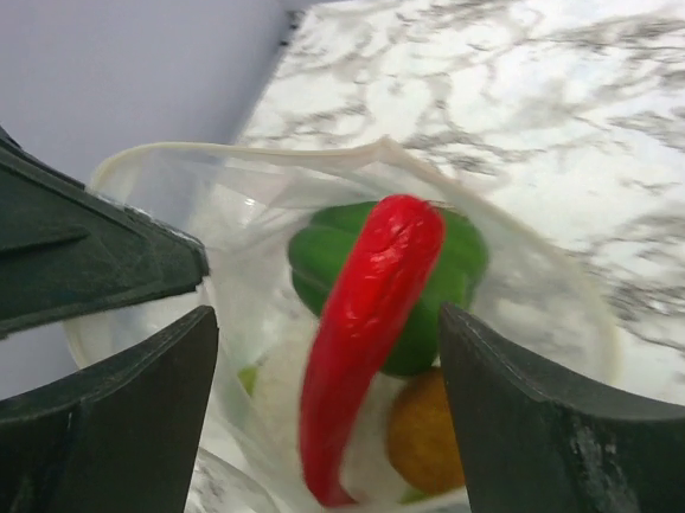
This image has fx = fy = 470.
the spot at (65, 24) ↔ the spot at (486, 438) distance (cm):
54.1
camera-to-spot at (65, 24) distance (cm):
45.6
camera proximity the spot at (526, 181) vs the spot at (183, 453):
spot at (183, 453)
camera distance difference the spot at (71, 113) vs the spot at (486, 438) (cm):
37.8
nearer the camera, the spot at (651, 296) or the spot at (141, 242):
spot at (141, 242)
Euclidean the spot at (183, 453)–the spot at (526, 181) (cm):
33.2
